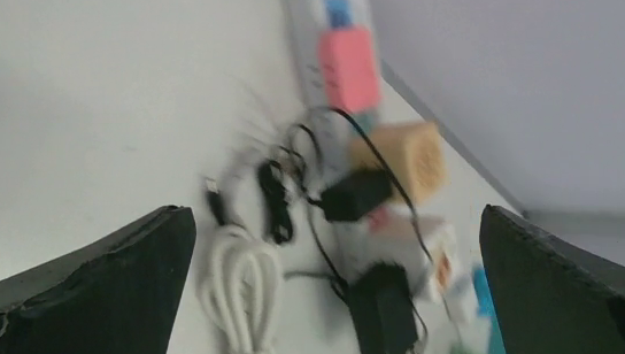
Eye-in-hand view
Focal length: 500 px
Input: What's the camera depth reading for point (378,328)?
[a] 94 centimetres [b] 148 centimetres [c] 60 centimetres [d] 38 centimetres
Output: d
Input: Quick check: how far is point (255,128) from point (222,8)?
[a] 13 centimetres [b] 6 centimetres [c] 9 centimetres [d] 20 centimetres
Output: c
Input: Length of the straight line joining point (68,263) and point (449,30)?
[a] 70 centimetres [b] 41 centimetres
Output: b
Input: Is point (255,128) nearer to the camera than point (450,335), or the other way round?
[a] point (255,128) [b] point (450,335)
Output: a
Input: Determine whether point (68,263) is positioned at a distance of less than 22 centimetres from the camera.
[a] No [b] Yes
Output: b
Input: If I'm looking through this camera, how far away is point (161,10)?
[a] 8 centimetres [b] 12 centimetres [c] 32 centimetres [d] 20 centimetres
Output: c
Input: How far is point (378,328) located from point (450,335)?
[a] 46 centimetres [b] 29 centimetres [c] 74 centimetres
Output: b
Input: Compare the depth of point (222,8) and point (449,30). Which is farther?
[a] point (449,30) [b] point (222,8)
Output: a
